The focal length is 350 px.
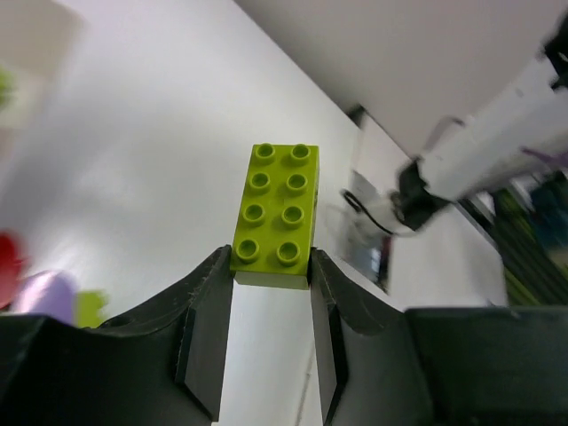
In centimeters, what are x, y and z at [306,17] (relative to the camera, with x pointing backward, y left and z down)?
(-67.5, -3.8, -38.3)

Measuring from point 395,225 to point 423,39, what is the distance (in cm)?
37.3

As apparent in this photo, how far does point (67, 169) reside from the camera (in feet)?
1.107

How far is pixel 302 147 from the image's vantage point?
6.26 inches

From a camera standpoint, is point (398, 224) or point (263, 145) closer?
point (263, 145)

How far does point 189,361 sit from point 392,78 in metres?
0.755

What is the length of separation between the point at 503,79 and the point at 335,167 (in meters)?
0.374

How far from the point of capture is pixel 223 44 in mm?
565

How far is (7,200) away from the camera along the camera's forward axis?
296mm

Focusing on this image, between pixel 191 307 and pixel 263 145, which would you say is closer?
pixel 191 307

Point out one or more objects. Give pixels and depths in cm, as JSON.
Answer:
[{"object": "lime green brick", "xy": [276, 214], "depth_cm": 14.3}]

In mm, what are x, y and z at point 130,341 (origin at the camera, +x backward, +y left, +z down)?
(-51, 23, 19)

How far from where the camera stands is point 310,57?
0.729 meters

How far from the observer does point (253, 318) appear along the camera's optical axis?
410 millimetres

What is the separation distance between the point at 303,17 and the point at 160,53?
334mm

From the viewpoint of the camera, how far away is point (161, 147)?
0.417 meters

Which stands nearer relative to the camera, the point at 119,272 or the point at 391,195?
the point at 119,272

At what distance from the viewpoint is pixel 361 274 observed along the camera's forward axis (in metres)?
0.563
